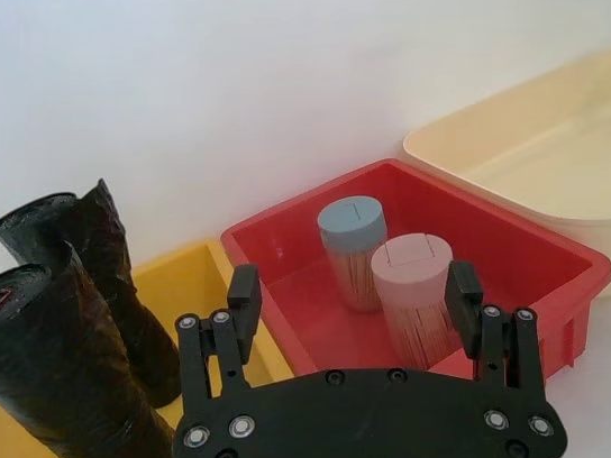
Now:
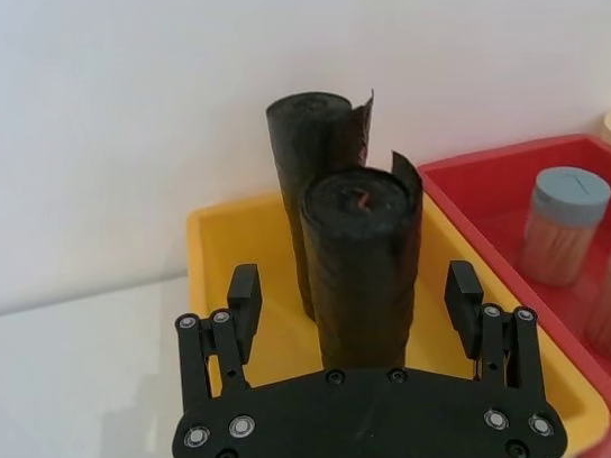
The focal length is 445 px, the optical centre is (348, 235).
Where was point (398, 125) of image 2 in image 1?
[198, 196]
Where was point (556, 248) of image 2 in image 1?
[354, 276]
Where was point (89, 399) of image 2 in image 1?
out of view
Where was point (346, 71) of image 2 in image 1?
[121, 161]
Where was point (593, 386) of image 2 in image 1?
hidden
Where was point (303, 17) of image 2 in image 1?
[56, 124]
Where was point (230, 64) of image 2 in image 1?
out of view
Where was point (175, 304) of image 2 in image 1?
hidden
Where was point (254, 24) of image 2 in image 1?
[6, 141]
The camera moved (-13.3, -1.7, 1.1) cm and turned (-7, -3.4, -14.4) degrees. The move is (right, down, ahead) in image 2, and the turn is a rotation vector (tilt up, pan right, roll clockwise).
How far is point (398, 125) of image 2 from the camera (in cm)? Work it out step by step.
Match in image 1: (198, 196)
Lens distortion: small
Corrected for the turn = (198, 196) rotated by (7, 3.4, 14.4) degrees = (245, 109)
Shift in x = 245 - 398 = -153 px
Pixels from centre = 245 - 348 = -103 px
Depth = (focal length * move right - pixels from centre * move ahead) / shift = (445 * (-13.3) - (-103) * 1.1) / (-153) = (-5918.5 - (-113.3)) / (-153) = -5805.2 / (-153) = 37.9 cm
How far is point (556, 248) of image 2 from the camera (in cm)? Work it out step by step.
Match in image 1: (354, 276)
Lens distortion: small
Corrected for the turn = (354, 276) rotated by (7, 3.4, 14.4) degrees = (377, 226)
Shift in x = 377 - 556 = -179 px
Pixels from centre = 377 - 348 = 29 px
Depth = (focal length * move right - pixels from centre * move ahead) / shift = (445 * (-13.3) - 29 * 1.1) / (-179) = (-5918.5 - 31.9) / (-179) = -5950.4 / (-179) = 33.2 cm
